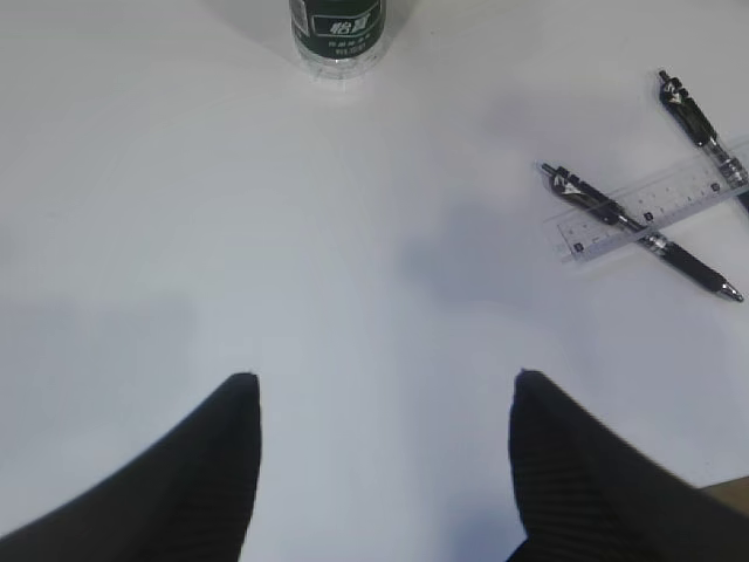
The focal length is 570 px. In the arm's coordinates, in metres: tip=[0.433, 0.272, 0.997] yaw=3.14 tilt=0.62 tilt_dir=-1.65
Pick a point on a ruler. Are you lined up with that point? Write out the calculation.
Ruler: pixel (654, 205)
Spot straight below the gripper: (358, 410)
Gap right in the picture ≈ 0.189 m
Gap up in the picture ≈ 0.130 m
Picture right, in the arm's axes = (cos(yaw), sin(yaw)) = (cos(3.14), sin(3.14)) = (-1.000, 0.002)
Picture up, in the arm's axes = (-sin(yaw), cos(yaw)) = (-0.002, -1.000)
Move = gap right · picture right + gap up · picture up = 0.189 · (-1.000, 0.002) + 0.130 · (-0.002, -1.000) = (-0.189, -0.130) m
Target = tip + move = (0.433, 0.272) + (-0.189, -0.130) = (0.244, 0.142) m
Length of the move = √((-0.189)² + (-0.130)²) = 0.229 m
Lined up (within 0.02 m)? 0.229 ≥ 0.02, so no
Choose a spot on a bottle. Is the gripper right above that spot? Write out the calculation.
Bottle: pixel (337, 29)
Spot straight below the gripper: (358, 410)
Gap right in the picture ≈ -0.017 m
Gap up in the picture ≈ 0.213 m
Picture right, in the arm's axes = (cos(yaw), sin(yaw)) = (cos(3.14), sin(3.14)) = (-1.000, 0.002)
Picture up, in the arm's axes = (-sin(yaw), cos(yaw)) = (-0.002, -1.000)
Move = gap right · picture right + gap up · picture up = -0.017 · (-1.000, 0.002) + 0.213 · (-0.002, -1.000) = (0.017, -0.213) m
Target = tip + move = (0.433, 0.272) + (0.017, -0.213) = (0.450, 0.059) m
Length of the move = √(0.017² + (-0.213)²) = 0.214 m
Lined up (within 0.02 m)? 0.214 ≥ 0.02, so no
